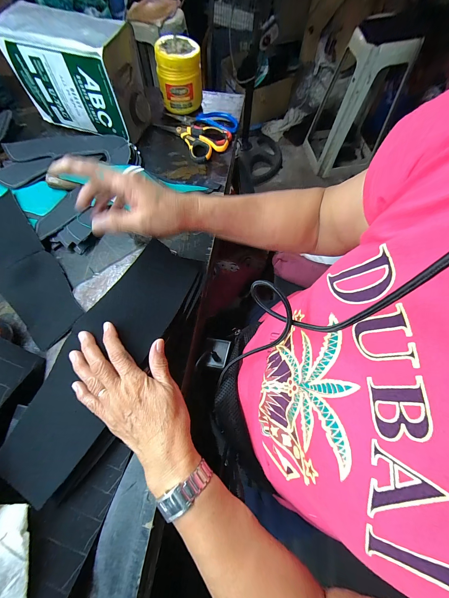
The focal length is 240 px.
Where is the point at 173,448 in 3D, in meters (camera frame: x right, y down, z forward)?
(-0.051, 0.149, 0.221)

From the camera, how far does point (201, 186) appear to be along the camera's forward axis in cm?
48.3

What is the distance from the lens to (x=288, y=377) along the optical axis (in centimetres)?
23.9

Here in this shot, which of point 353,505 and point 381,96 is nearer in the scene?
point 353,505

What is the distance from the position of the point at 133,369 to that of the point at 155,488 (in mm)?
116

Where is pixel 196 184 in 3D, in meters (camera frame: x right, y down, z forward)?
(-0.060, -0.223, 0.487)

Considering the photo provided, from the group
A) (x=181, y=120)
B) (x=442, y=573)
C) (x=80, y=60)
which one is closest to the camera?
(x=442, y=573)

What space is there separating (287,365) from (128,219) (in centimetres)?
24.5

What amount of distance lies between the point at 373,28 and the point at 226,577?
173.5 cm

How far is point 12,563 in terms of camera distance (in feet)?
0.654

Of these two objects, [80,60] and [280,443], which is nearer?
[280,443]

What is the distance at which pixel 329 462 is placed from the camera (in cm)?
17.6

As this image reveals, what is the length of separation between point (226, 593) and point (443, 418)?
0.217 m

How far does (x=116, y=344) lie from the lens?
0.259 m

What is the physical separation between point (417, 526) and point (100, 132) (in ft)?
2.445

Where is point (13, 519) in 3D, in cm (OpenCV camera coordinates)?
(-22.2, 23.3, 22.1)

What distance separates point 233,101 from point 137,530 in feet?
2.721

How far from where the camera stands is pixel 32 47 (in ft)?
1.413

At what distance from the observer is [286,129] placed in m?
1.665

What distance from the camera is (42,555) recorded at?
0.221m

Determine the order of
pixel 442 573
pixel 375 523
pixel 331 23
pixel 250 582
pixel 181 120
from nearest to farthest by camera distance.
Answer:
1. pixel 442 573
2. pixel 375 523
3. pixel 250 582
4. pixel 181 120
5. pixel 331 23

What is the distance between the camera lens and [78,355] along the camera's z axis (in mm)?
261
